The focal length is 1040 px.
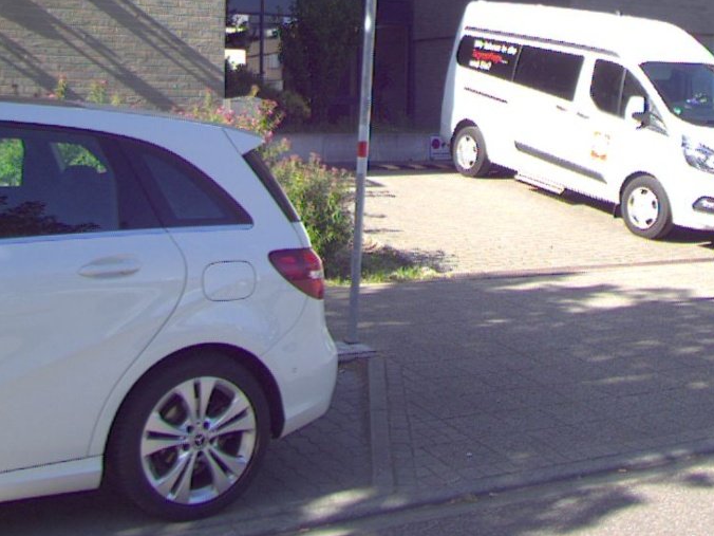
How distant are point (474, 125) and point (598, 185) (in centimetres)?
231

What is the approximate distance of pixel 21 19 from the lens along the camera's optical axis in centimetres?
1122

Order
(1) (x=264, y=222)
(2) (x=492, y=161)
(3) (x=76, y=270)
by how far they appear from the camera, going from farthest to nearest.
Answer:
(2) (x=492, y=161)
(1) (x=264, y=222)
(3) (x=76, y=270)

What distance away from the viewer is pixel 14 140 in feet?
12.5

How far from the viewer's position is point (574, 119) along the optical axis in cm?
1236

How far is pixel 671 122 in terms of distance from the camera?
11.3 meters

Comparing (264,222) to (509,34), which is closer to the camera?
(264,222)

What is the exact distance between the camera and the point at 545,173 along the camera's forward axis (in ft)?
42.7

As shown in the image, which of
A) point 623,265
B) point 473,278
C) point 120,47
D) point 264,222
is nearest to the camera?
point 264,222

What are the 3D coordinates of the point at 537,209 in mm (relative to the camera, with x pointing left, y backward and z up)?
(-2108, -12133, 657)

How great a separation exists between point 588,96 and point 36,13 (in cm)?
645

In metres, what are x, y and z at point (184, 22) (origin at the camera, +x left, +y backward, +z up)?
(2.04, -12.11, 2.78)

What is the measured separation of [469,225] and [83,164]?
7.58 metres

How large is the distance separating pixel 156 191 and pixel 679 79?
10.6 metres

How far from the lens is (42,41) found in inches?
447

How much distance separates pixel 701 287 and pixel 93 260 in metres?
6.46

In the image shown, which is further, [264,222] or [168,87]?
[168,87]

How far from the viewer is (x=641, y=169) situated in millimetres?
11600

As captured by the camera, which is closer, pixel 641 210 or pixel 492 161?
pixel 641 210

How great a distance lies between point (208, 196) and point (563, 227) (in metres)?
7.86

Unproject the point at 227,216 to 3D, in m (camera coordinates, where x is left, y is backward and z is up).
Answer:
(0.51, -4.15, 0.20)

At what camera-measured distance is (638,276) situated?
30.6 feet

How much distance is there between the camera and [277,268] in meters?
4.25
